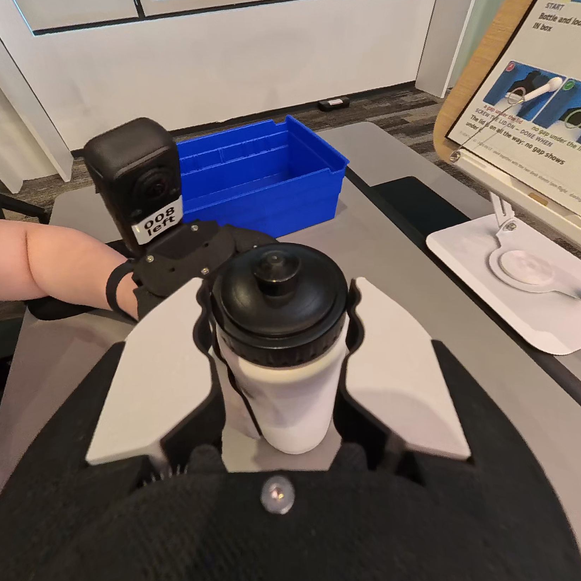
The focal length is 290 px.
depth order the spot at pixel (531, 268) vs the spot at pixel (75, 270) - farther: spot at pixel (531, 268)
depth at the spot at pixel (255, 142) (cm): 54.3
lens-to-spot at pixel (493, 147) distance (cm): 31.4
